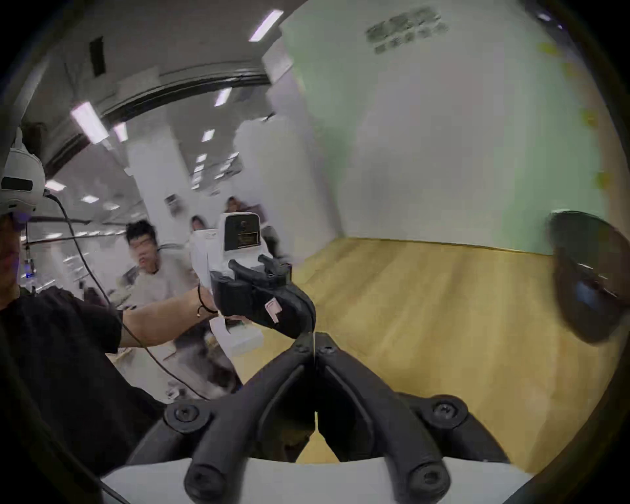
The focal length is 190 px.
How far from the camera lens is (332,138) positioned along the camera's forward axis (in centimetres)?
71.8

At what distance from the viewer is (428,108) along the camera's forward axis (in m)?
0.40

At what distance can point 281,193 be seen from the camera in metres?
0.75

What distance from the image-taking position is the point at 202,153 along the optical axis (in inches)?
125.88

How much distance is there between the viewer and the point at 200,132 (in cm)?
306.7

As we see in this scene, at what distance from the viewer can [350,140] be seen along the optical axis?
0.67 m

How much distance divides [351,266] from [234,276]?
0.55 metres

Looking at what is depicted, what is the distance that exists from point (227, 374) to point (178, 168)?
360.3cm

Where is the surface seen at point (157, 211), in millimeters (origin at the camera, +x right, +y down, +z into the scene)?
(-2905, -752, 2572)

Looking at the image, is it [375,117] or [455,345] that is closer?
[455,345]

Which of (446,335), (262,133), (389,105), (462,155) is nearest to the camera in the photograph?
(446,335)

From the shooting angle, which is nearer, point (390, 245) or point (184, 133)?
point (390, 245)

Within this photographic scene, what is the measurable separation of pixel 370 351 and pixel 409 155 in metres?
0.61

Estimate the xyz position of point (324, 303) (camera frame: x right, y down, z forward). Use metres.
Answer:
(0.029, 0.152, 0.546)

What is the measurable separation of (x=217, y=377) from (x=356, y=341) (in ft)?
3.86

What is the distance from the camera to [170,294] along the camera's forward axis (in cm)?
95.8

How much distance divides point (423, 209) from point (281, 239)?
637mm

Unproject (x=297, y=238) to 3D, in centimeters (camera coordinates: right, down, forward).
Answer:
(-7.7, -6.2, 82.3)

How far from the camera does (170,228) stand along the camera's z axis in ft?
9.14

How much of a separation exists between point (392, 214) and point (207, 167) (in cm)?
405.8

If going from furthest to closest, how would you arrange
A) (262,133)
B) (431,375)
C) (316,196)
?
(316,196) > (262,133) > (431,375)

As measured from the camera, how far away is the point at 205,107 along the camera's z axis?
2.99m

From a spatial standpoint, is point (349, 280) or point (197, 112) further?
point (197, 112)
